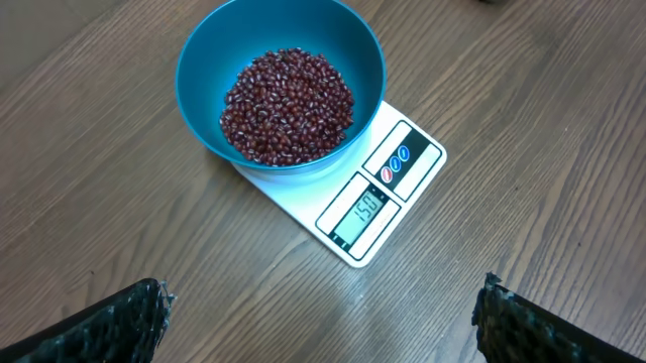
> What's the range from the camera to point (245, 28)?
Approximately 30.2 cm.
> Estimate the distance between the camera and point (477, 235).
Approximately 32.2 cm.
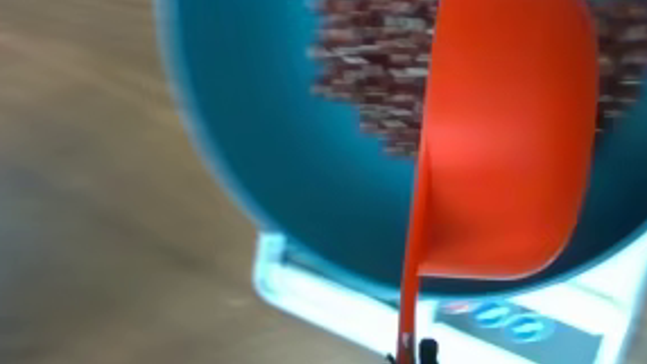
> What's the range from the camera to point (202, 224)?
Approximately 36.2 cm.
> Estimate the distance between the camera and point (177, 286).
Approximately 37.4 cm.
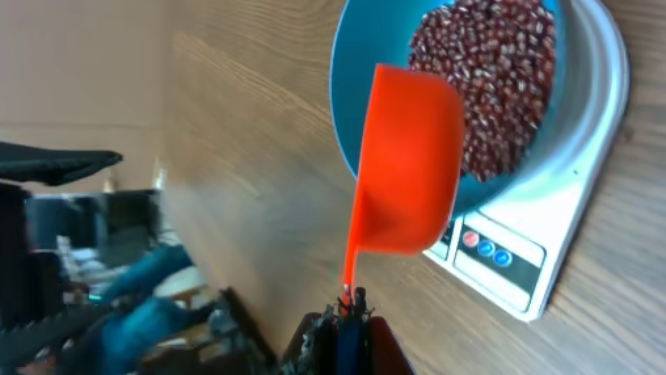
> What's the range from the camera to point (329, 165)?
Approximately 48.3 cm.
> Estimate the distance between the camera and point (416, 357).
Approximately 39.4 cm.
